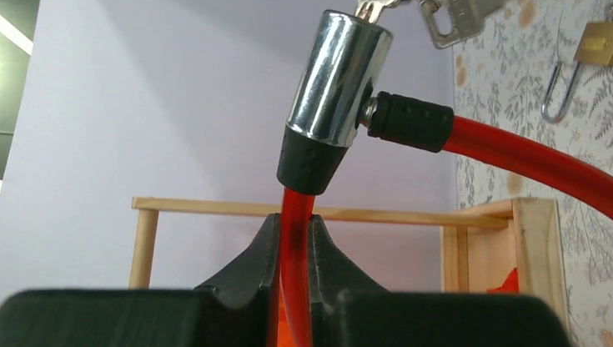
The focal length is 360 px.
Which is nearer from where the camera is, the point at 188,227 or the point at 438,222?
the point at 438,222

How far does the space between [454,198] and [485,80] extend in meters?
0.244

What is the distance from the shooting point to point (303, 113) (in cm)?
11.9

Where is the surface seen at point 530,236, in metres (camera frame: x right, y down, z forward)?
(0.286, 0.080, 0.457)

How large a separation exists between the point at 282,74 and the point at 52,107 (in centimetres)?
49.2

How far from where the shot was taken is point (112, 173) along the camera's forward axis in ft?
2.370

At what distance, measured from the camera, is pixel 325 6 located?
0.833 m

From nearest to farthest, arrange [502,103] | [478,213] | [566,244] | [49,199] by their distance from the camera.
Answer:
[566,244] < [478,213] < [502,103] < [49,199]

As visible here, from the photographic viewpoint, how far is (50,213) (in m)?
0.699

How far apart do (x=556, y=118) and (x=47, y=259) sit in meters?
0.894

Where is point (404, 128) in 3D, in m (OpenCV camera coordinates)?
(0.033, -0.015, 0.122)

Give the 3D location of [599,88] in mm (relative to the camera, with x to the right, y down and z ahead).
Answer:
(344, -100, 422)

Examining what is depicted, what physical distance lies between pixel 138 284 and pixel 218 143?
0.335 meters

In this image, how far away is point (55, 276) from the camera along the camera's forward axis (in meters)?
0.677

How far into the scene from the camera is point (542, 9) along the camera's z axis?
52.7 centimetres

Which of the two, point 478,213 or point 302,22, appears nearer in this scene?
point 478,213

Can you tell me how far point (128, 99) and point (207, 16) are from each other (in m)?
0.258

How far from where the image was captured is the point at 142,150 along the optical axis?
2.413 ft

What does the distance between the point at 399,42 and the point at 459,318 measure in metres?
0.879

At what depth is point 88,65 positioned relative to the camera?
2.511ft

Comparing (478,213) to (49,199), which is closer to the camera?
(478,213)

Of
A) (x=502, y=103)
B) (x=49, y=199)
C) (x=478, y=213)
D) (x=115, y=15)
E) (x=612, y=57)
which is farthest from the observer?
(x=115, y=15)

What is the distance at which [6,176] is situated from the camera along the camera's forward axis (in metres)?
0.707
